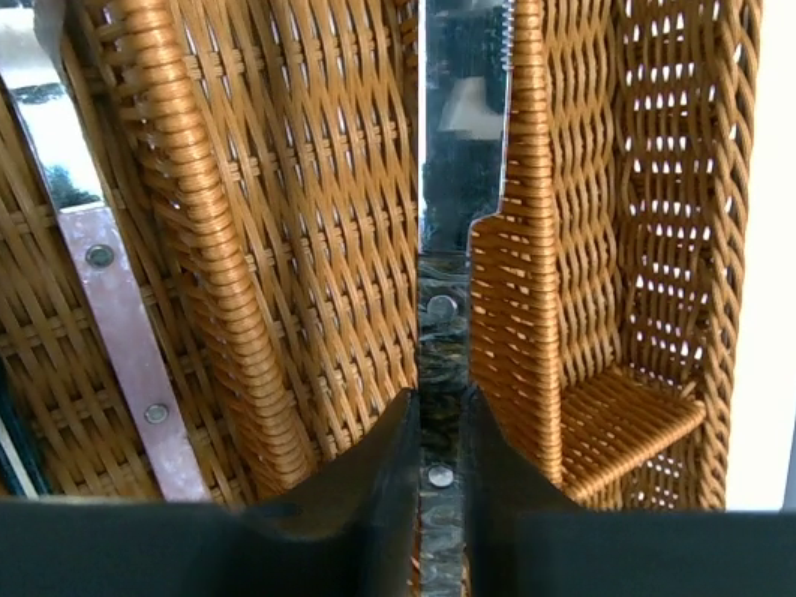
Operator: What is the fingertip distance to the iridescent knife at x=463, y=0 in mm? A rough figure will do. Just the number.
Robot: 90
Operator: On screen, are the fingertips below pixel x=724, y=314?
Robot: yes
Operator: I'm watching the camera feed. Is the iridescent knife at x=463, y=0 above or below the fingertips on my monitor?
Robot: above
